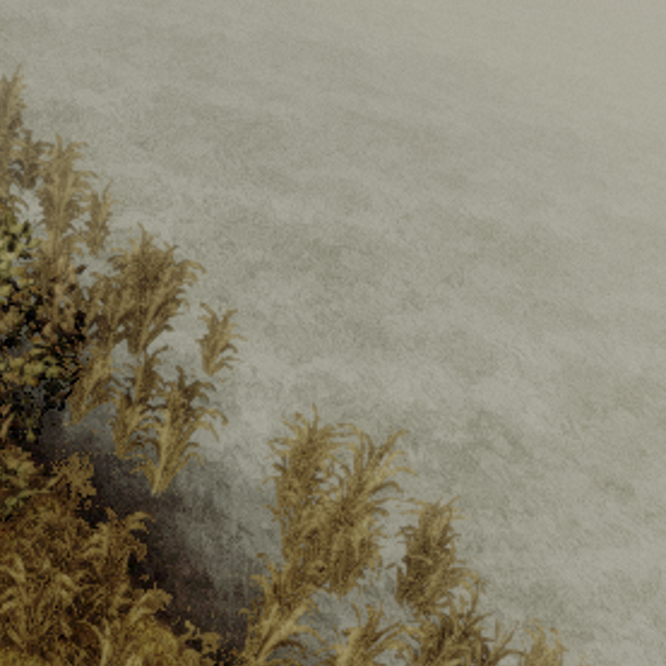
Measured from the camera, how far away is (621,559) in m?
11.6

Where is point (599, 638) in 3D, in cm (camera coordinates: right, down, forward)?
(335, 380, 1048)

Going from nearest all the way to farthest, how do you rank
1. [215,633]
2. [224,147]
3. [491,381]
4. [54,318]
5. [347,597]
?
[54,318] → [215,633] → [347,597] → [491,381] → [224,147]

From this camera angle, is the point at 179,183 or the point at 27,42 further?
the point at 27,42

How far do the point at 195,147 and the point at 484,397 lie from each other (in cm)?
845

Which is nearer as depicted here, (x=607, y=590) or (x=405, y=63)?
(x=607, y=590)

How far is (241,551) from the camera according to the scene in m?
9.71

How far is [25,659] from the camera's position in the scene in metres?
7.82

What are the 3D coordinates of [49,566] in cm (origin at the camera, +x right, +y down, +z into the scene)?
(-272, 218, 749)

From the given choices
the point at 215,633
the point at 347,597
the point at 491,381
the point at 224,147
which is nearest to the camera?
the point at 215,633

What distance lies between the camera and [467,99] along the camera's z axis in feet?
78.5

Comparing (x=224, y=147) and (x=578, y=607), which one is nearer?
(x=578, y=607)

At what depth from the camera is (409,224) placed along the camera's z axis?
55.6 feet

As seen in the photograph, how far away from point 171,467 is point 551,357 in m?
8.06

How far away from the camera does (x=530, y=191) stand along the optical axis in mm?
20015

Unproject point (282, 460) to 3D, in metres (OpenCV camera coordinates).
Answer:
(-0.68, 1.58, 10.10)

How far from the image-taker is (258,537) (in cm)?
994

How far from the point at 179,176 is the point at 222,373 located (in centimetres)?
569

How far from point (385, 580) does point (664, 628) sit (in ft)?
12.7

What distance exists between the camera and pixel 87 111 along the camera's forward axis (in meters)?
16.7

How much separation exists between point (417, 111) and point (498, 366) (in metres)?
10.6

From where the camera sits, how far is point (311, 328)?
13358 mm
